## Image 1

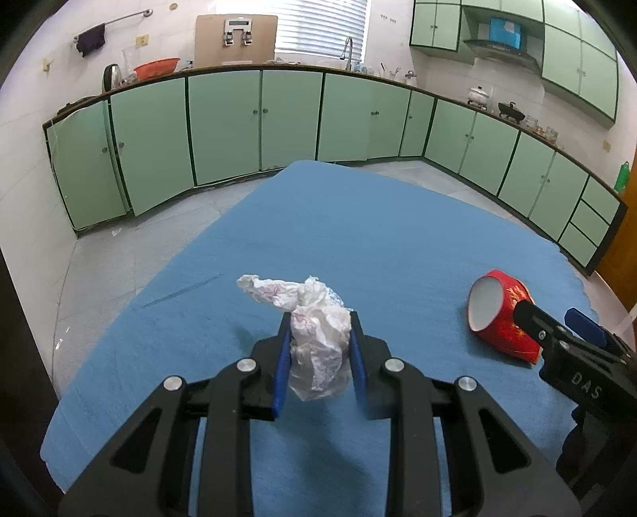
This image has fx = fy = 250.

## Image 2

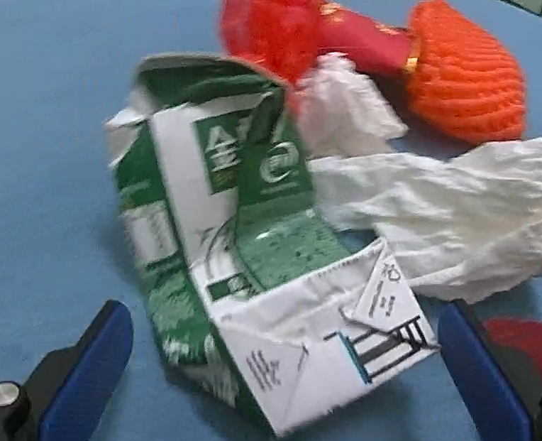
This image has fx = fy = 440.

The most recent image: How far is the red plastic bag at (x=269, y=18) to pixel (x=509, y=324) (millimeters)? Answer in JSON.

{"value_mm": 144}

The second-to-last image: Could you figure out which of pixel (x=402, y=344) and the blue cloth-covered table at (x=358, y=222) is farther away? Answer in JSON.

{"value": "blue cloth-covered table at (x=358, y=222)"}

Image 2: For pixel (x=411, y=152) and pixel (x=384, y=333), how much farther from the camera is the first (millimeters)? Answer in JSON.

{"value_mm": 99}

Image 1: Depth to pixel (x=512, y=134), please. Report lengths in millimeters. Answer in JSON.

{"value_mm": 1406}

